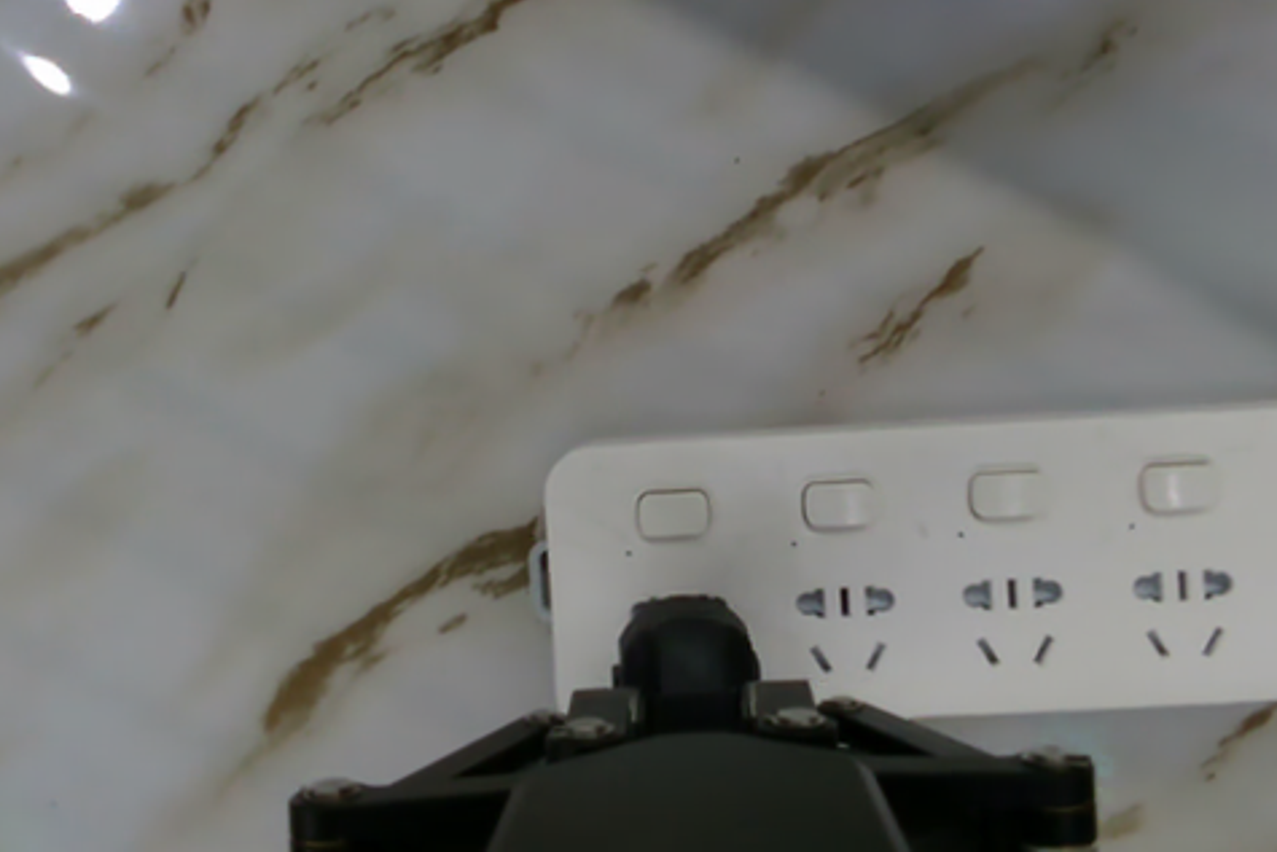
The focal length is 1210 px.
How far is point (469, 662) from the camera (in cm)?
33.2
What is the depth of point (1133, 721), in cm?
32.7
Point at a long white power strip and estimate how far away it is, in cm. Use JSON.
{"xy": [1098, 560], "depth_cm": 24.8}
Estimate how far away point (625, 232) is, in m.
0.33
